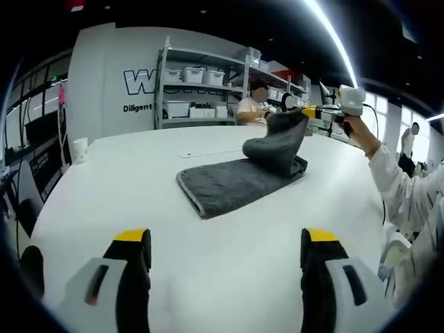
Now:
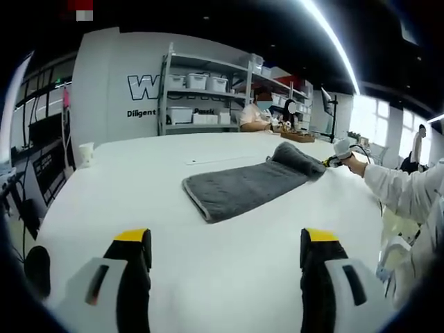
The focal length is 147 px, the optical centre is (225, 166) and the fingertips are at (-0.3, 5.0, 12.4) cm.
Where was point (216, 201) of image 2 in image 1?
[211, 195]
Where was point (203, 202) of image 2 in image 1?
[198, 197]
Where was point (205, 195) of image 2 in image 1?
[199, 189]
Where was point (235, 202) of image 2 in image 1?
[231, 196]
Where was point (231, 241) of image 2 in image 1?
[227, 238]
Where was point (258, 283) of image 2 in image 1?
[256, 284]
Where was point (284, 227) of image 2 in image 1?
[282, 225]
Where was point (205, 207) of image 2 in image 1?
[200, 201]
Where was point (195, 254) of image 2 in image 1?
[189, 252]
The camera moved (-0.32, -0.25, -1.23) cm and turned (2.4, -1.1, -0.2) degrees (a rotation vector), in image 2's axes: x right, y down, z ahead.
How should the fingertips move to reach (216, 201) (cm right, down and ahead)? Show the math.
In image 1: (211, 195)
Lens distortion: small
Corrected for the turn = (211, 195) rotated by (-2.4, 1.1, 0.2) degrees = (214, 201)
Parallax in x = 214 - 216 = -2 px, too small to triangulate
Depth ≈ 28.4 cm
Right of the camera = (x - centre x) × depth / focal length = (216 - 225) × 28.4 / 147 = -1.7 cm
Down from the camera = (y - centre y) × depth / focal length = (201 - 166) × 28.4 / 147 = 6.8 cm
From the fingertips = (right, down, depth) - fingertips = (-1.7, 6.8, 28.4) - (-0.3, 5.0, 12.4) = (-1.4, 1.8, 16.0) cm
Between the fingers? no
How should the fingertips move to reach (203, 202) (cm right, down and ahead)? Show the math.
In image 1: (198, 197)
Lens distortion: small
Corrected for the turn = (198, 197) rotated by (-2.4, 1.1, 0.2) degrees = (201, 203)
Parallax in x = 201 - 203 = -2 px, too small to triangulate
Depth ≈ 27.5 cm
Right of the camera ≈ -4.2 cm
Down from the camera ≈ 7.0 cm
From the fingertips = (right, down, depth) - fingertips = (-4.2, 7.0, 27.5) - (-0.3, 5.0, 12.4) = (-3.9, 2.0, 15.1) cm
Between the fingers? no
